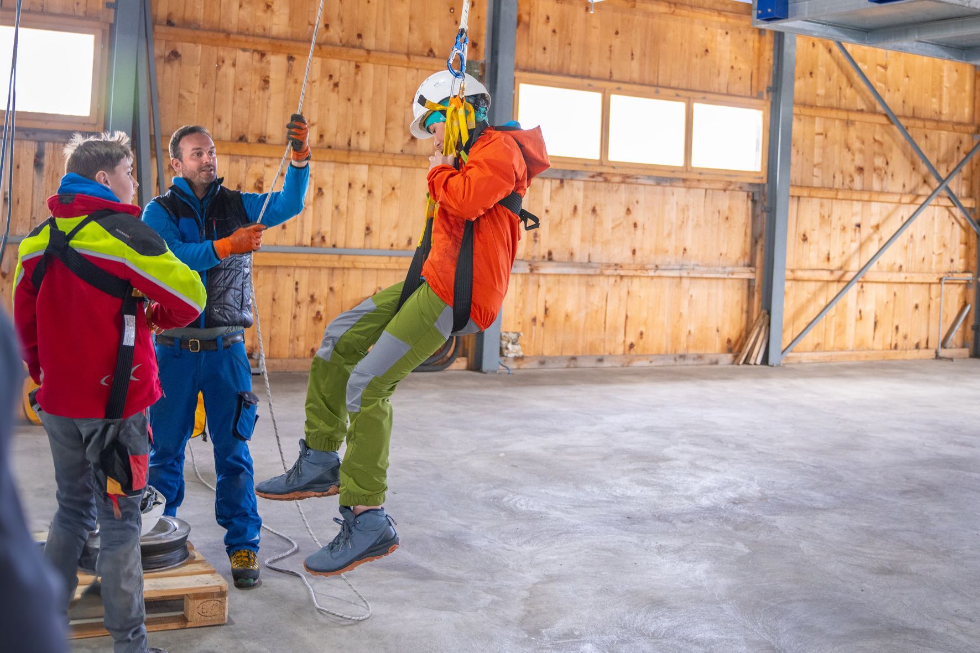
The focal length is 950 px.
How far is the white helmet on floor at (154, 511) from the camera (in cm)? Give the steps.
Opposite edges: (152, 486), (142, 536)
Real span ≈ 23.5 cm
Apparent span = sqrt((152 - 142)^2 + (536 - 486)^2) = 51 px
Distance from the camera = focal length * real span / apparent span = 950 * 23.5 / 51 = 437.7 cm
